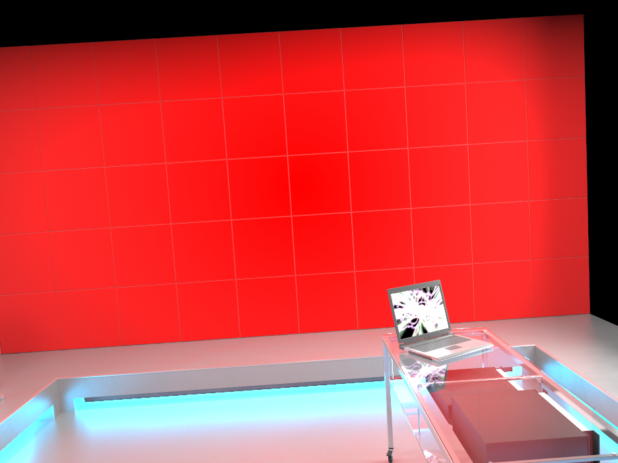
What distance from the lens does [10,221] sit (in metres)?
4.84

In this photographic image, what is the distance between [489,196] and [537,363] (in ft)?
4.75

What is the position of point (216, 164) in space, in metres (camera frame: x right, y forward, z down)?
(-0.76, 4.83, -0.55)

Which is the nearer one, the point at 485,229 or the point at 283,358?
the point at 283,358

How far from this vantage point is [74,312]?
4904 millimetres

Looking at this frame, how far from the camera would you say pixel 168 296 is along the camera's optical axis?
4905 millimetres

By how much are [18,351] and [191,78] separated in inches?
106

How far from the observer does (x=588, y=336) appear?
430cm

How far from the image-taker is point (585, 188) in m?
4.89

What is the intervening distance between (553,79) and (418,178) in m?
1.38

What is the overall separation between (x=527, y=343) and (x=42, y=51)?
14.4 feet

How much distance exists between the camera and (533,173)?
487 cm

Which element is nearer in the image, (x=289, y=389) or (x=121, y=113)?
(x=289, y=389)

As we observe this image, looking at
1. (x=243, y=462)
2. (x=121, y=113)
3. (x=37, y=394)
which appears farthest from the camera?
(x=121, y=113)

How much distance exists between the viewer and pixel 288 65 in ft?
15.7

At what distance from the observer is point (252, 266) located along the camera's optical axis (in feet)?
16.1

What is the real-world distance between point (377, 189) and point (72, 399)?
9.21ft

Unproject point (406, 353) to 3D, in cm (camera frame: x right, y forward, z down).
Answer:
(45, 269, 57)

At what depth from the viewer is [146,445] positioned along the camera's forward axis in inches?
138

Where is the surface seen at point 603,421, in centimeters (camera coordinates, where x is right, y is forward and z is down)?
(93, 183, 60)

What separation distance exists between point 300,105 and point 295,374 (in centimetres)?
216

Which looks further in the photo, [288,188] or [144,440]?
[288,188]

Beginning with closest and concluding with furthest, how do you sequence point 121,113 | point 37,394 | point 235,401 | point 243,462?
point 243,462, point 37,394, point 235,401, point 121,113
